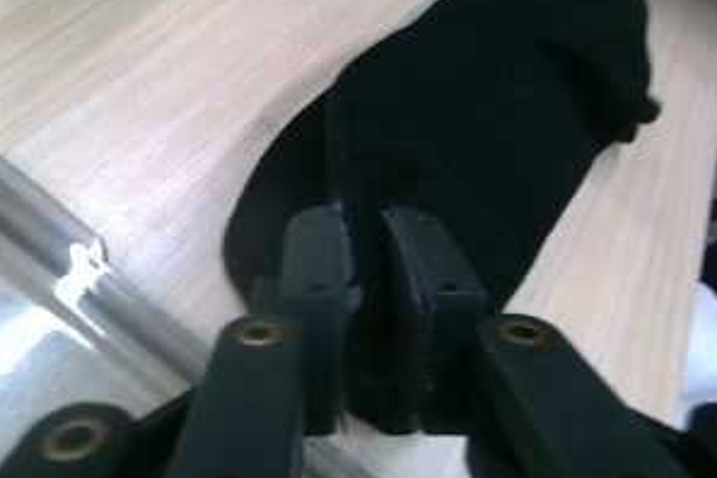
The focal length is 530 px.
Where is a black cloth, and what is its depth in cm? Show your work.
Position in the image: (459, 126)
Endpoints: (349, 65), (553, 223)
Size in pixels = √((553 − 349)² + (223 − 65)²) = 258 px
Real size ≈ 8.4 cm
Distance from the camera = focal length × real size / size in pixels = 530 × 8.4 / 258 = 17.3 cm
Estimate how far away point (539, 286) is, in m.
0.16
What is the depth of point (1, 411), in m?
0.10
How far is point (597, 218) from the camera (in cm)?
18.6
